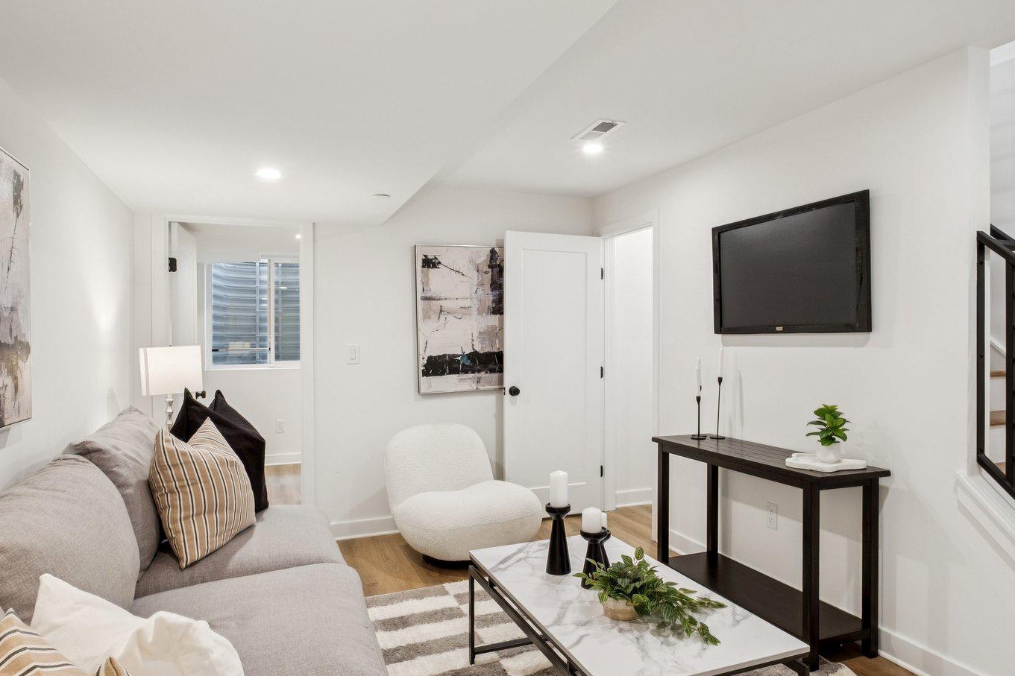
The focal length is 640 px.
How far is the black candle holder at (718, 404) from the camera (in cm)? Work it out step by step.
Opposite edges: (723, 376), (717, 439)
Actual span ≈ 33.8 cm
Apparent span = √((723 - 717)² + (439 - 376)²) = 63 px
Depth = focal length × actual span / apparent span = 640 × 33.8 / 63 = 343.4 cm
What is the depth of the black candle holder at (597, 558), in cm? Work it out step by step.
Opposite edges: (587, 519), (587, 588)
Actual span ≈ 23.6 cm
Apparent span = 588 - 519 = 69 px
Depth = focal length × actual span / apparent span = 640 × 23.6 / 69 = 218.9 cm
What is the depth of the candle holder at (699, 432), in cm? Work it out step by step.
Opposite edges: (699, 392), (693, 439)
Actual span ≈ 25.8 cm
Apparent span = √((699 - 693)² + (439 - 392)²) = 47 px
Depth = focal length × actual span / apparent span = 640 × 25.8 / 47 = 351.3 cm
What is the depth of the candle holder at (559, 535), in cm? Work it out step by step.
Opposite edges: (558, 507), (558, 575)
Actual span ≈ 24.4 cm
Apparent span = 575 - 507 = 68 px
Depth = focal length × actual span / apparent span = 640 × 24.4 / 68 = 229.6 cm
